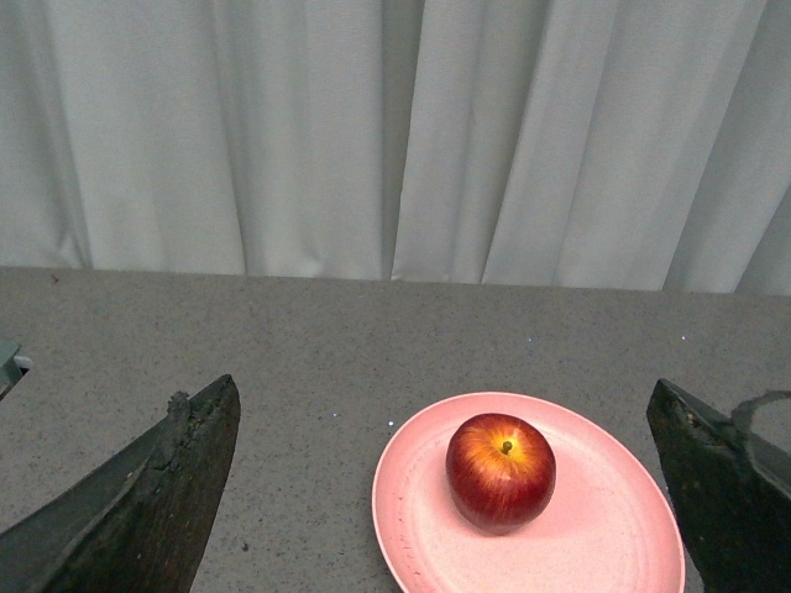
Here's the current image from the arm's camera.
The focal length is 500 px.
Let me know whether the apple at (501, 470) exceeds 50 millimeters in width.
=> yes
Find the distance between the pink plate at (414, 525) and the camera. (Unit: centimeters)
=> Maybe 36.9 centimeters.
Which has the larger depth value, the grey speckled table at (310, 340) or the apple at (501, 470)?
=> The farther one is the grey speckled table.
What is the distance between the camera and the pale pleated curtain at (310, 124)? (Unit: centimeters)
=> Estimated at 57.0 centimeters.
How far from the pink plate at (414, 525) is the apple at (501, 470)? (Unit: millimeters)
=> It comes to 84 millimeters.
